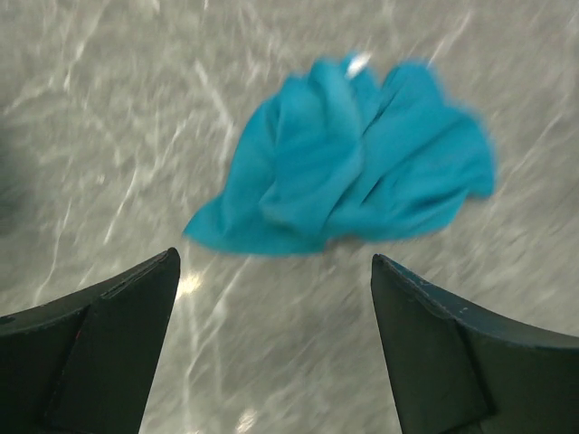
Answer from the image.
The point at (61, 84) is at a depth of 0.38 m.
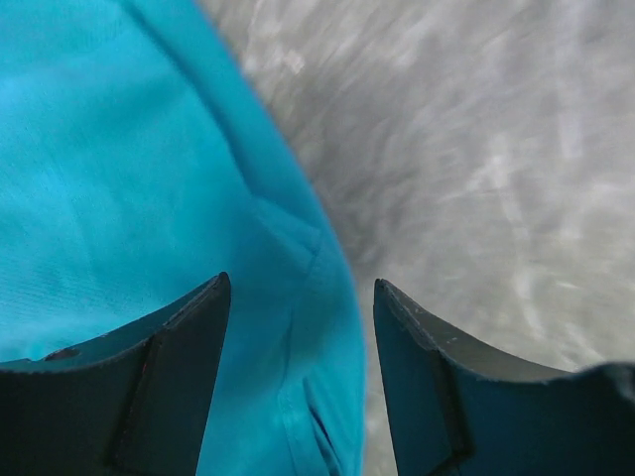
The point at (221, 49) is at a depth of 0.16 m.
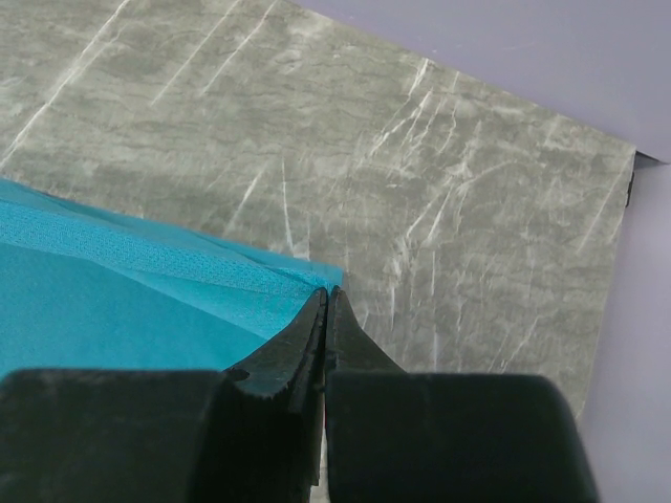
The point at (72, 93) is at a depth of 0.22 m.
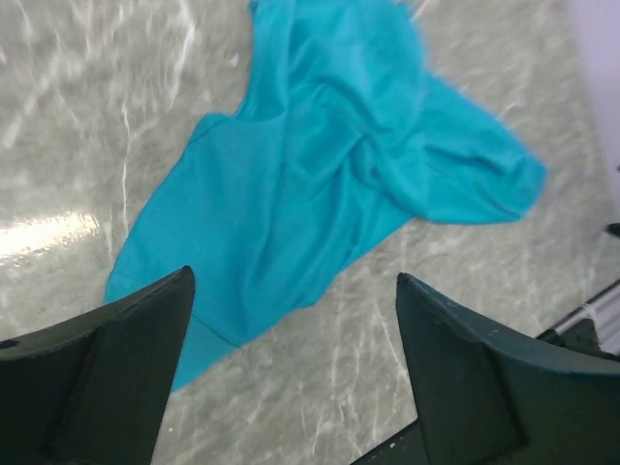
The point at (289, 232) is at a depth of 0.34 m.
